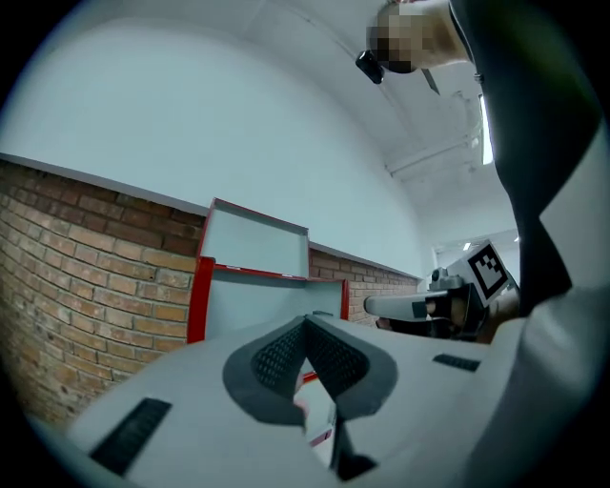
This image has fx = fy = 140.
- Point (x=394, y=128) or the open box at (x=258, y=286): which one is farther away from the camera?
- point (x=394, y=128)
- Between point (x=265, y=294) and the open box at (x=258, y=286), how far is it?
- ~3.0 cm
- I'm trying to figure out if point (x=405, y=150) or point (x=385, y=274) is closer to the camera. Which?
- point (x=385, y=274)
